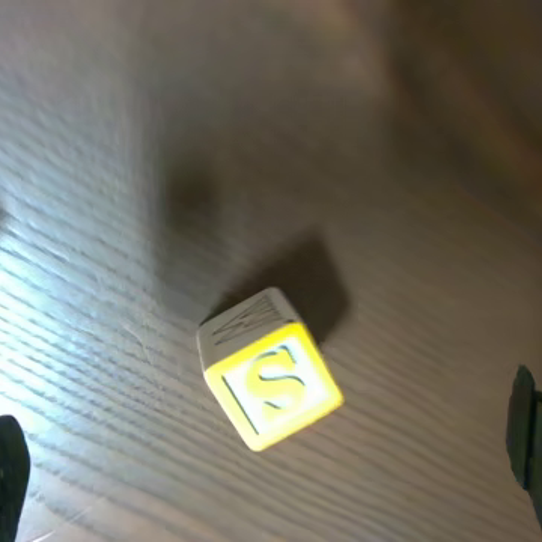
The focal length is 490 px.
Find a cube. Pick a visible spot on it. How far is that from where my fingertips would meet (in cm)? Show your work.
Where the fingertips would meet: at (255, 448), depth ≈ 9.5 cm
Cube: at (270, 381), depth ≈ 13.0 cm
Forward = object depth - fingertip depth = 13.0 - 9.5 = 3.5 cm
Right of the fingertips ≈ 0.4 cm
Down from the fingertips ≈ -0.5 cm
Total distance = sqrt(forward^2 + right^2 + down^2) = sqrt(3.5^2 + 0.4^2 + (-0.5)^2) = 3.6 cm
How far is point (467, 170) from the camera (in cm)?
15.8
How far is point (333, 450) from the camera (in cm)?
17.9
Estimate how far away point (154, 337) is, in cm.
15.4
